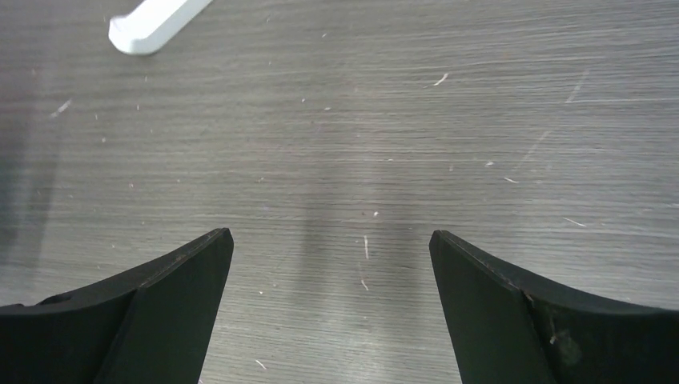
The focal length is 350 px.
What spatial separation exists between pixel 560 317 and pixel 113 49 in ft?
1.283

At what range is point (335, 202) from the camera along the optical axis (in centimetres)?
25.8

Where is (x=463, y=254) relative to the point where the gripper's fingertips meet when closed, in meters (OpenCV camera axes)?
(0.045, 0.001, -0.036)

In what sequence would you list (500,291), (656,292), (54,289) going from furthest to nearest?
(54,289) > (656,292) > (500,291)

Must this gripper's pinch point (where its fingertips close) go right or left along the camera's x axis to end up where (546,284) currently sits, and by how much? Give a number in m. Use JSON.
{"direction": "right", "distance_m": 0.057}

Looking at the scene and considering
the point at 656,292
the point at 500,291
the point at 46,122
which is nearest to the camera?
the point at 500,291

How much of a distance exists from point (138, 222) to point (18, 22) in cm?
25.9

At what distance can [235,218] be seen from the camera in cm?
27.0

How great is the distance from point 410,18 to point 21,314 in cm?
28.9

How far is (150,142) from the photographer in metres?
0.296

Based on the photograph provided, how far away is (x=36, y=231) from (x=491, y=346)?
0.372 metres

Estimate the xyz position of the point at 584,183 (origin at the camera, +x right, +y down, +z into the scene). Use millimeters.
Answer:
(166, -8, 228)

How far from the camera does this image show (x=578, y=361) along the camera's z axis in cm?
6.1

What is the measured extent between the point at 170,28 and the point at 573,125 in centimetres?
33.2

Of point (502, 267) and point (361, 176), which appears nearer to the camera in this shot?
point (502, 267)

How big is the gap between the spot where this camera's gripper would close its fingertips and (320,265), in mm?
108

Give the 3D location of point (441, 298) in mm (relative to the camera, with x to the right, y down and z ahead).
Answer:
(42, 41, 136)

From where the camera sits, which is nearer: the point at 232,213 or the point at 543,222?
the point at 543,222

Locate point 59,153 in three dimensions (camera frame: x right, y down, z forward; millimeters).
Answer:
(-251, -39, 312)

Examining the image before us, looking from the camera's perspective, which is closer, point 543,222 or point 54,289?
point 543,222

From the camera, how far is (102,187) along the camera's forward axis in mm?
297

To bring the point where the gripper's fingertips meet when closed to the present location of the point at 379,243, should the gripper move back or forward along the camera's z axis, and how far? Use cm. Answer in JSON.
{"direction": "forward", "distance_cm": 9.8}

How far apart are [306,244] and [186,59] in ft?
0.641

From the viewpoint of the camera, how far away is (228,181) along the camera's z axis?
10.88 inches

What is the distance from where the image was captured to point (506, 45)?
253 millimetres

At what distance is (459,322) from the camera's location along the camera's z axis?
0.117 metres

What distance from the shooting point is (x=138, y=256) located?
0.920 feet
